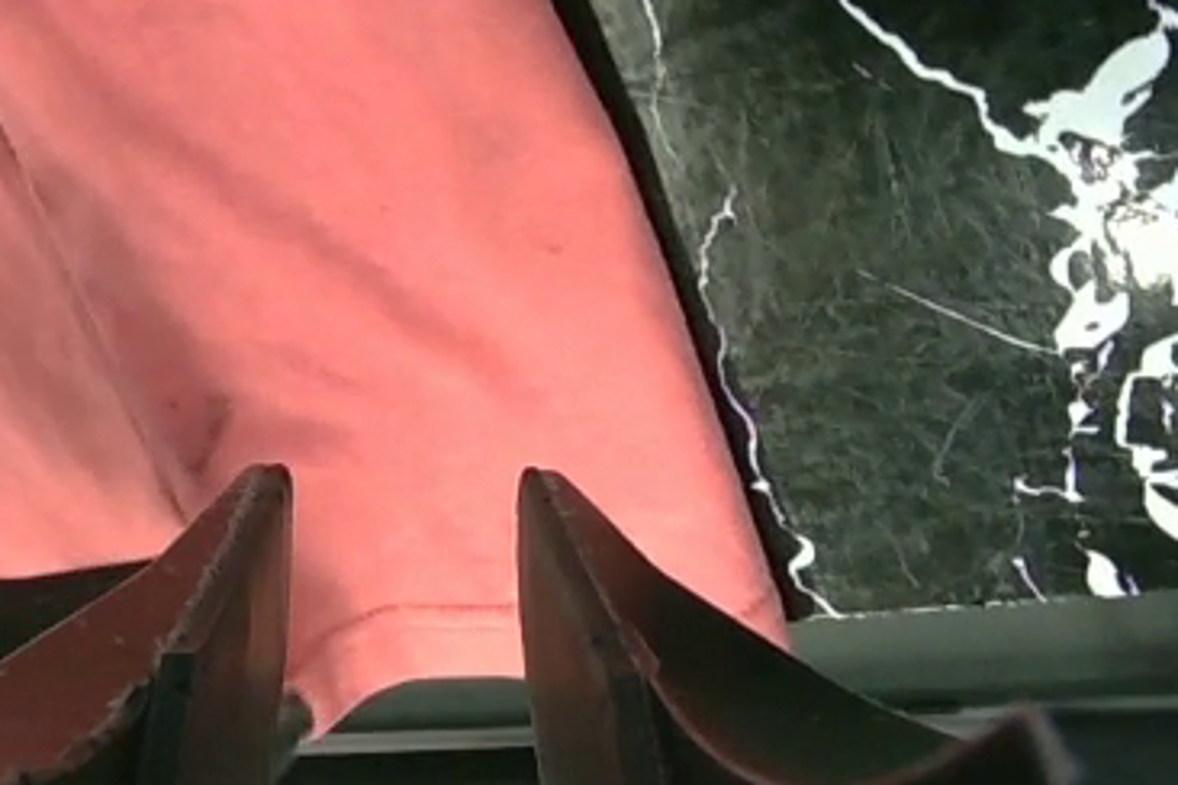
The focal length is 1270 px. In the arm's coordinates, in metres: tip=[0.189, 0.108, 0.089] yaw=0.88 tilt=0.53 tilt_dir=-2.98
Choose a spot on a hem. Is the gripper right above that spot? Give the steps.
Hem: pixel (420, 641)
Where the gripper would land: (584, 244)
Error right in the picture ≈ -0.030 m
Error up in the picture ≈ -0.100 m
Picture right, in the arm's axes = (cos(yaw), sin(yaw)) = (cos(0.88), sin(0.88)) = (0.637, 0.771)
Picture up, in the arm's axes = (-sin(yaw), cos(yaw)) = (-0.771, 0.637)
Move = error right * picture right + error up * picture up = -0.030 * (0.637, 0.771) + (-0.100) * (-0.771, 0.637) = (0.058, -0.087) m
Target = tip + move = (0.189, 0.108) + (0.058, -0.087) = (0.247, 0.021) m
Length of the move = sqrt(0.058^2 + (-0.087)^2) = 0.105 m
Lined up (within 0.02 m)? 0.105 >= 0.02, so no
